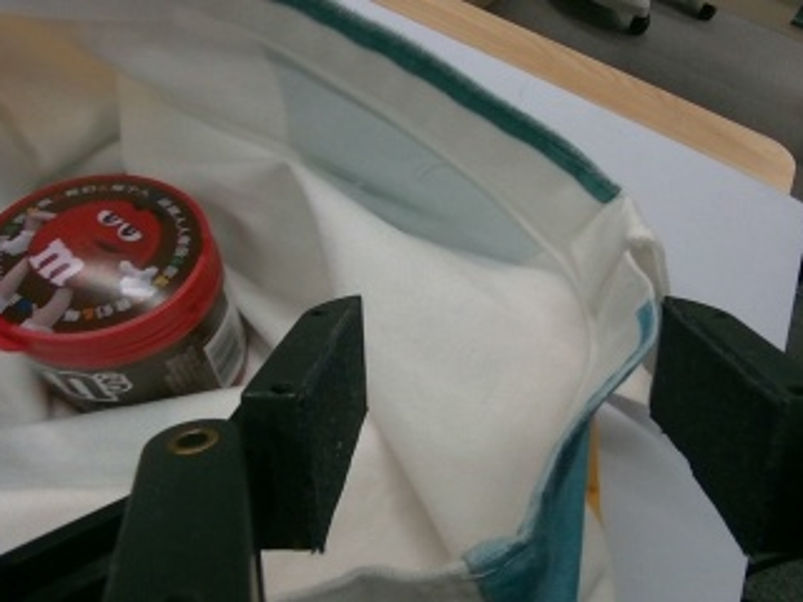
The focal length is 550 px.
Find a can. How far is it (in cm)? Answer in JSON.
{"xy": [96, 269], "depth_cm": 15.5}
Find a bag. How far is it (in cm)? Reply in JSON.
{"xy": [462, 237], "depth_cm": 20.0}
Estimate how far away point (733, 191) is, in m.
0.35
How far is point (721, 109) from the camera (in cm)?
156.4
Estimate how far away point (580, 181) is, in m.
0.18
